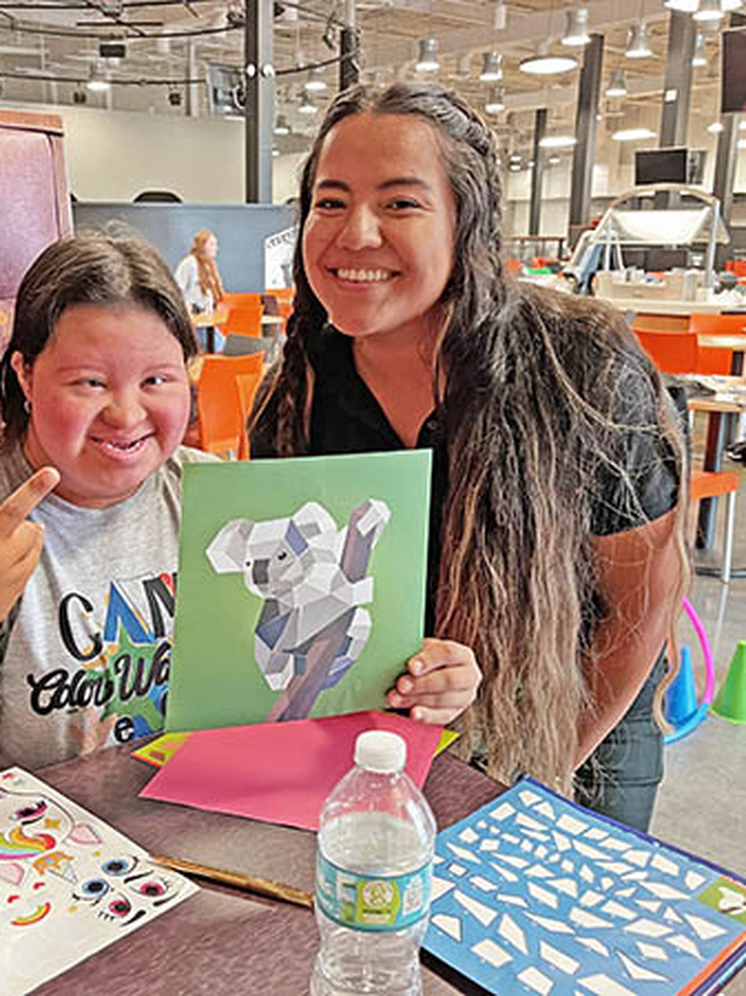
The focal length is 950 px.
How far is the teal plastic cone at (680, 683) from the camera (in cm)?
292.2
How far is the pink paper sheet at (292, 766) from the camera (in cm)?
93.8
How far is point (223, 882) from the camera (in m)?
0.78
